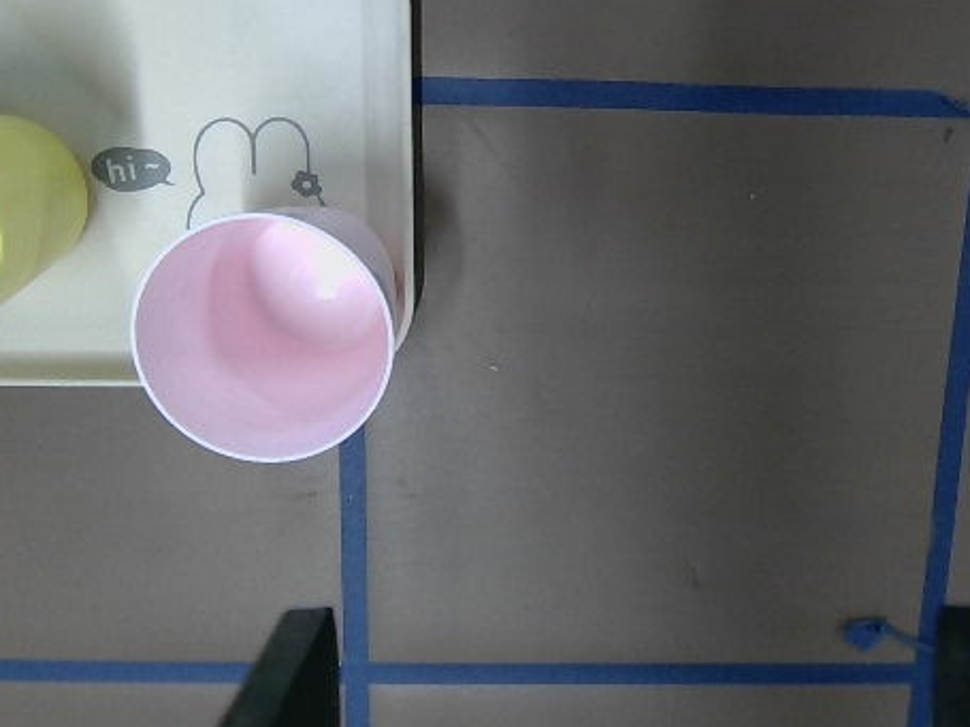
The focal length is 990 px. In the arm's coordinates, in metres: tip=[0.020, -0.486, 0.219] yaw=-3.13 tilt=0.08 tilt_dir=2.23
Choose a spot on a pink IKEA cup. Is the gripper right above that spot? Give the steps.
Pink IKEA cup: at (261, 316)
Going straight down, the gripper lands at: (576, 320)
Gap right in the image ≈ -0.118 m
Gap up in the image ≈ 0.007 m
Image right, in the arm's axes = (cos(yaw), sin(yaw)) = (cos(-3.13), sin(-3.13)) = (-1.000, -0.012)
Image up, in the arm's axes = (-sin(yaw), cos(yaw)) = (0.012, -1.000)
Move = gap right × image right + gap up × image up = -0.118 × (-1.000, -0.012) + 0.007 × (0.012, -1.000) = (0.118, -0.006) m
Goal = tip + move = (0.020, -0.486) + (0.118, -0.006) = (0.138, -0.492) m
Length of the move = √(0.118² + (-0.006)²) = 0.118 m
Lined up (within 0.02 m)? 0.118 ≥ 0.02, so no
